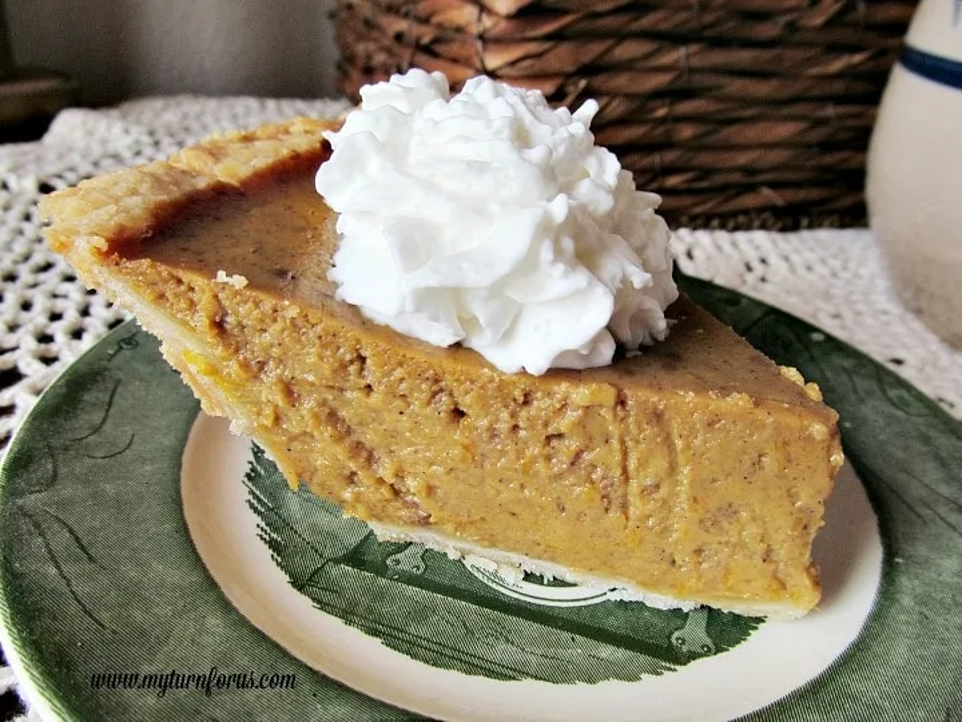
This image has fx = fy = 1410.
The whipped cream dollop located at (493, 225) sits 8.0 in from the camera.
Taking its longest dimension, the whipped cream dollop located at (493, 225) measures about 2.2 in.
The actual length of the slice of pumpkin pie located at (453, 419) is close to 5.1 in.
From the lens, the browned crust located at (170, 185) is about 9.0 in away.
